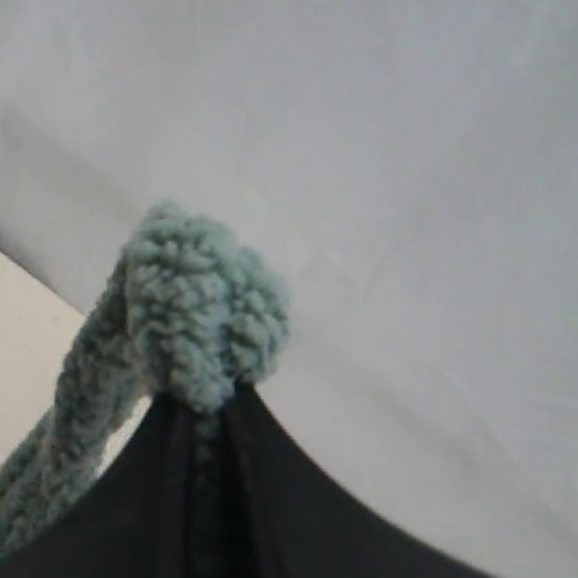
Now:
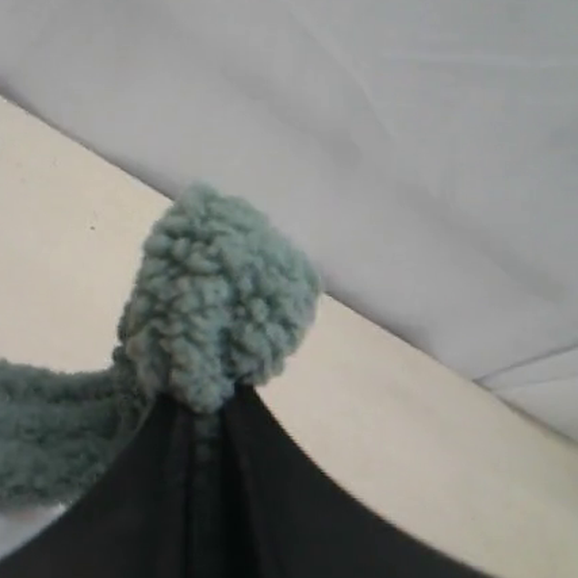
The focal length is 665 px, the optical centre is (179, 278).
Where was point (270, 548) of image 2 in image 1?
on the gripper
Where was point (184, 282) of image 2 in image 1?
moved
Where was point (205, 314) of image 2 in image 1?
moved
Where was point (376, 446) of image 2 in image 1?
out of view
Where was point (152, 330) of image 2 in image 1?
moved
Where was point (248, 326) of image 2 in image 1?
moved
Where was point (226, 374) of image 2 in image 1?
moved
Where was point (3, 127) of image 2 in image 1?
hidden
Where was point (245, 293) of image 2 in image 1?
moved
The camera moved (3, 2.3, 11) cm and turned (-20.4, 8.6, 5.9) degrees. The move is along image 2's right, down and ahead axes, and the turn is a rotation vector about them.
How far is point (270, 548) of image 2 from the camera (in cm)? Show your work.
Same point in image 1: it moves with the camera, so can't triangulate
Depth by eye ~ 6.6 cm
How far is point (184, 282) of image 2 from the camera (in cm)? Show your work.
Same point in image 1: it moved, so can't triangulate
Depth by eye ~ 11.6 cm
